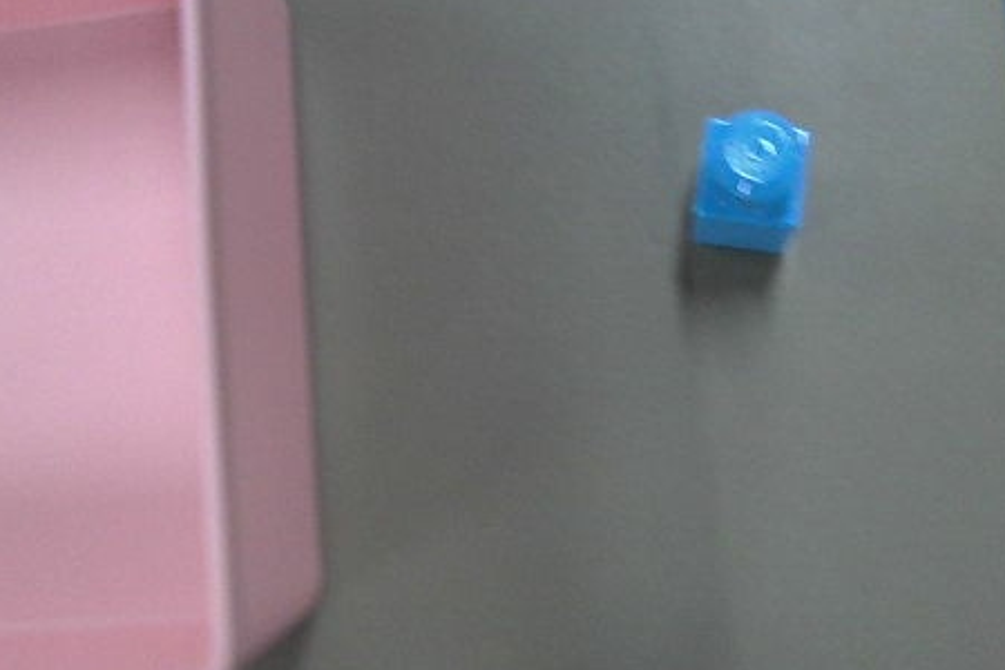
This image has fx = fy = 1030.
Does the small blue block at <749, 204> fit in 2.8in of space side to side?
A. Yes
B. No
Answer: A
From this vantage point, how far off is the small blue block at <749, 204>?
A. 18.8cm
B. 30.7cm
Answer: B
